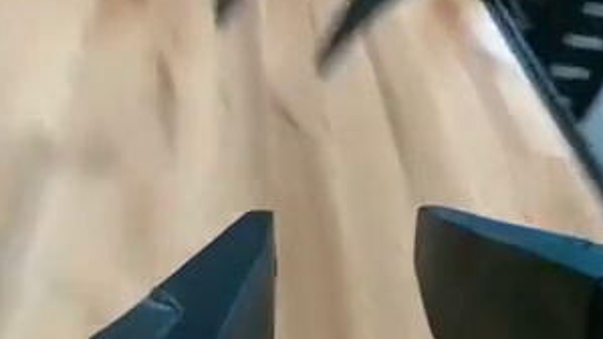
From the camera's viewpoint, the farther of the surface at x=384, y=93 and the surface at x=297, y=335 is the surface at x=384, y=93.
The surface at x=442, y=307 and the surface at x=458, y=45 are 54.0 cm apart.
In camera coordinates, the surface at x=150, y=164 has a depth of 40.8 cm.
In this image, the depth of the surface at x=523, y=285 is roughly 7.6 cm.
